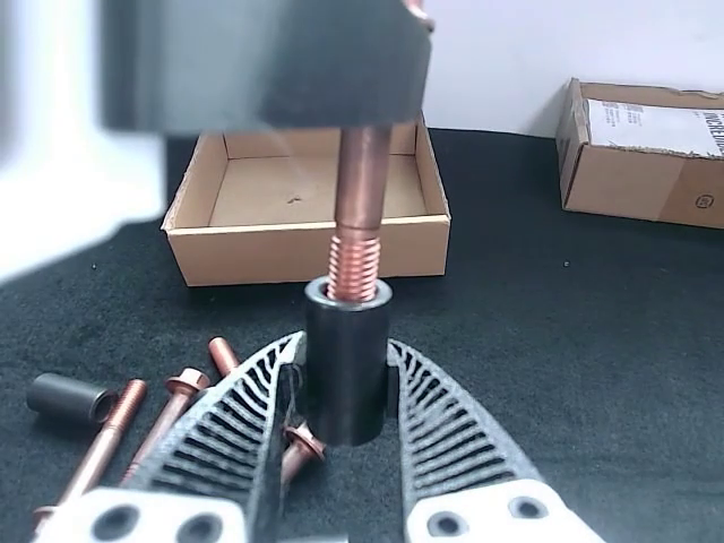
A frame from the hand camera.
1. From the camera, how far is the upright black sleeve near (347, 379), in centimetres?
11.7
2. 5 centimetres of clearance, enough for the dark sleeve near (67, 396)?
Yes
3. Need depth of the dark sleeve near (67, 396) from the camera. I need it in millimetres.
235
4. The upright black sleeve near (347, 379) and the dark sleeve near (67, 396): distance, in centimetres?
17.8
